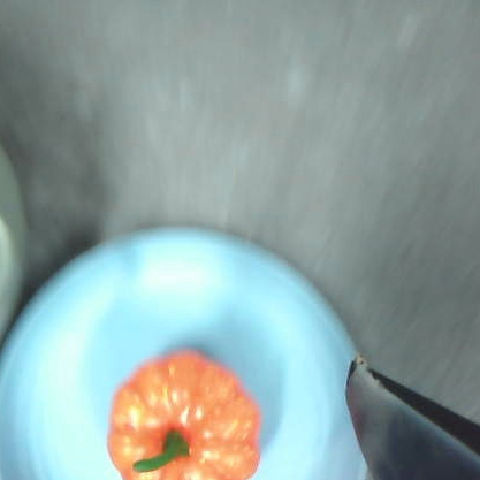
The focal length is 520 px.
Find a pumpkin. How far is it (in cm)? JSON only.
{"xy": [184, 429], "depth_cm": 24.2}
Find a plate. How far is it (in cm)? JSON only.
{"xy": [68, 347], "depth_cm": 30.8}
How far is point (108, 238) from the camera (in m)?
0.33
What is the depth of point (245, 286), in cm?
30.9
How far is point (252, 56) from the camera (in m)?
0.36
